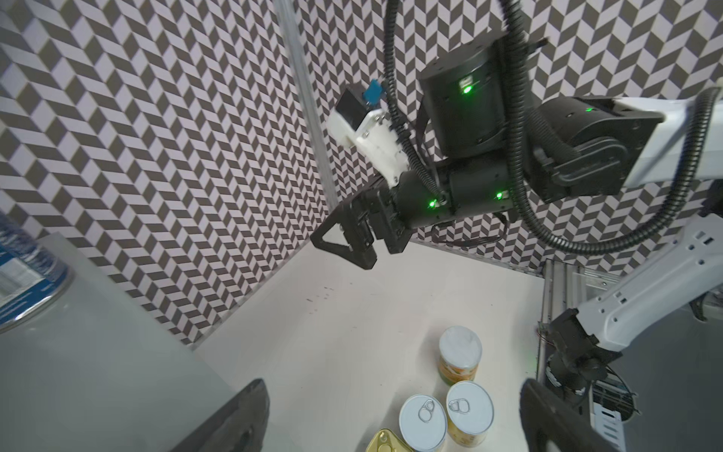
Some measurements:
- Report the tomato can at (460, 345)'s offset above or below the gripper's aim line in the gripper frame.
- down by 26.8 cm
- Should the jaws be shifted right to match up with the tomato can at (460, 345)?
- yes
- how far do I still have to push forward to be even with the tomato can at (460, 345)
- around 27.4 cm
